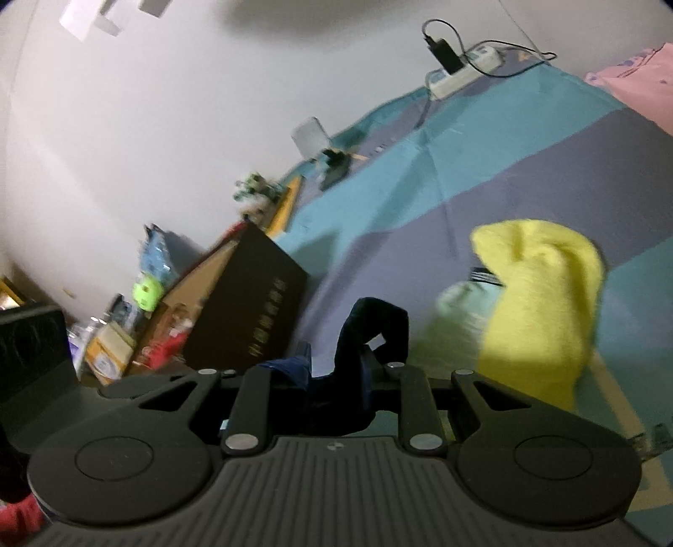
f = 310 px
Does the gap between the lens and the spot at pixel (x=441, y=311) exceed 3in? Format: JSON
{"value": true}
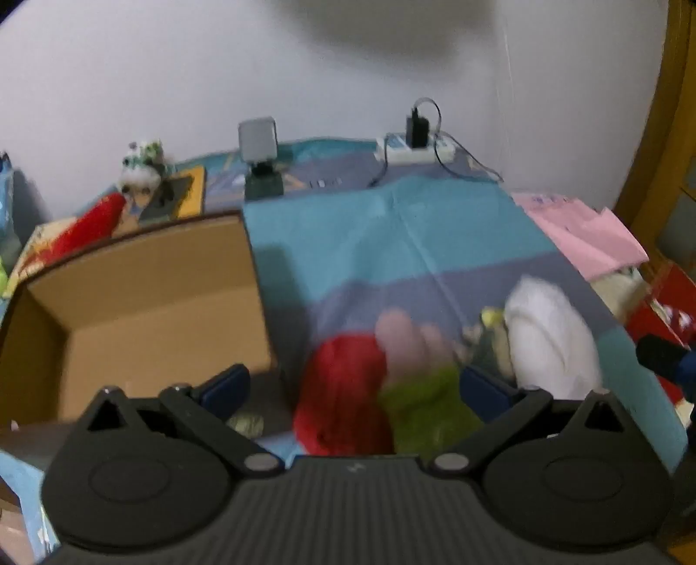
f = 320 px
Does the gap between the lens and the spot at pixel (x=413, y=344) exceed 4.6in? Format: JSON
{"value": true}
